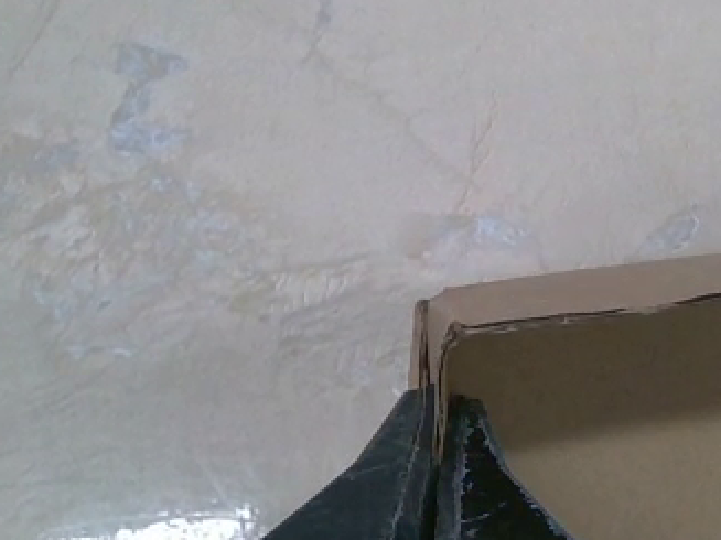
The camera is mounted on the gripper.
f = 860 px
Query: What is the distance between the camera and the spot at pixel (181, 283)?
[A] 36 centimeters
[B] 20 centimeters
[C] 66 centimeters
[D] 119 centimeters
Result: A
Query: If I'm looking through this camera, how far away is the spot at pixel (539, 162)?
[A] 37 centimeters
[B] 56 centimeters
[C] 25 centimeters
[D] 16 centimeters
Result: A
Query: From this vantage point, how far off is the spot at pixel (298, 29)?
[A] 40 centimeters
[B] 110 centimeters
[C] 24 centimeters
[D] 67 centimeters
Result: A
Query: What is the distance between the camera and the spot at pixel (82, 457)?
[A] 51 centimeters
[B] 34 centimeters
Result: B
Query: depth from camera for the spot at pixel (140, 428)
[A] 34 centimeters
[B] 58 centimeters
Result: A
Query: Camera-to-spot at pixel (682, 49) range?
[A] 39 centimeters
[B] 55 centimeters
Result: A
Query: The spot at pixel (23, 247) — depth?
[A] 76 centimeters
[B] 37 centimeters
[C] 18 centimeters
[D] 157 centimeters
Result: B
